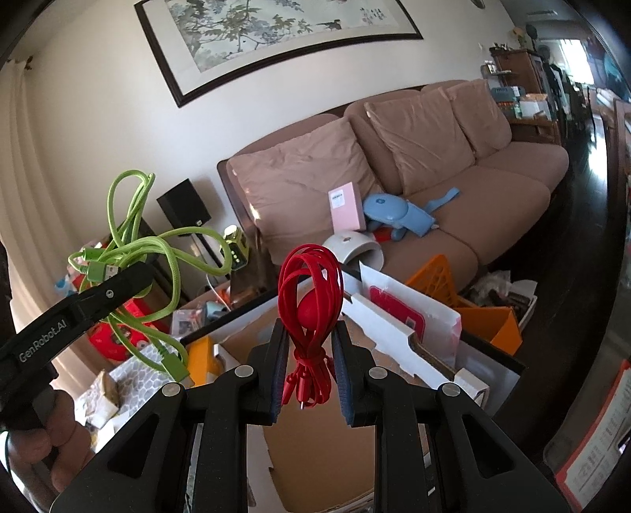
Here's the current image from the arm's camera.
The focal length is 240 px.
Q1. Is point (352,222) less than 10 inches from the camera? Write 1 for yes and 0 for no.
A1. 0

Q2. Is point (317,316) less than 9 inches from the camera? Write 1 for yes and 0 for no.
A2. 1

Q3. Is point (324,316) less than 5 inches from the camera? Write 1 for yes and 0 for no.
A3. 1

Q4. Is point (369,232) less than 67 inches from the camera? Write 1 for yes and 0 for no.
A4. 1

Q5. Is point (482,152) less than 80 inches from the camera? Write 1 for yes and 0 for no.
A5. 1

